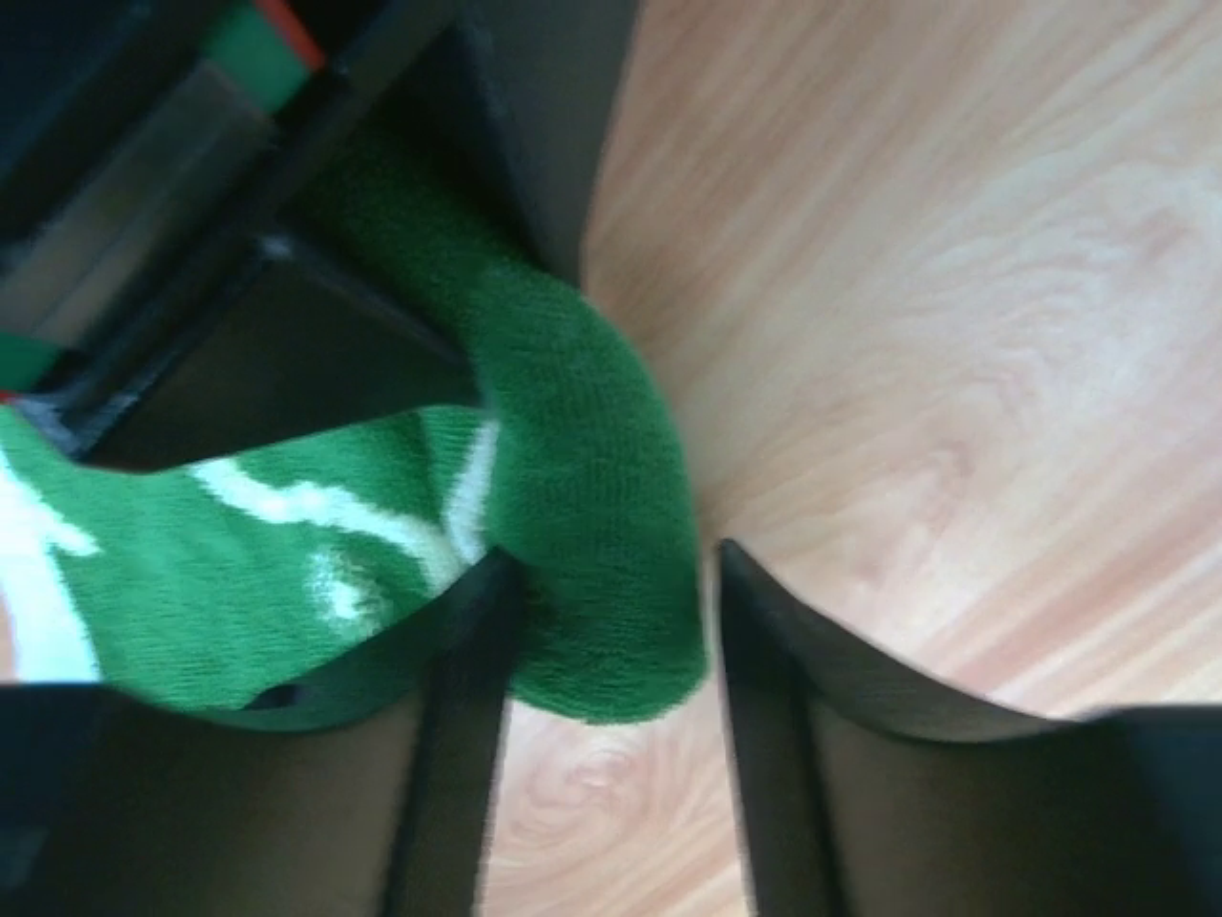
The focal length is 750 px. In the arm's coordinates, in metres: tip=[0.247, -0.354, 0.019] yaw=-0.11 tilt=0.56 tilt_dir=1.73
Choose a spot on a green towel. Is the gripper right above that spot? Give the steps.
Green towel: at (218, 577)
Going straight down, the gripper lands at: (618, 566)
Offset right in the image ≈ -0.084 m
Offset up in the image ≈ -0.006 m
Image right, in the arm's axes = (cos(yaw), sin(yaw)) = (cos(-0.11), sin(-0.11)) = (0.994, -0.110)
Image up, in the arm's axes = (-sin(yaw), cos(yaw)) = (0.110, 0.994)
Move = offset right · image right + offset up · image up = -0.084 · (0.994, -0.110) + (-0.006) · (0.110, 0.994) = (-0.084, 0.003) m
Goal = tip + move = (0.247, -0.354) + (-0.084, 0.003) = (0.163, -0.351) m
Distance to move = √((-0.084)² + 0.003²) = 0.084 m
Lined up (within 0.02 m)? 0.084 ≥ 0.02, so no
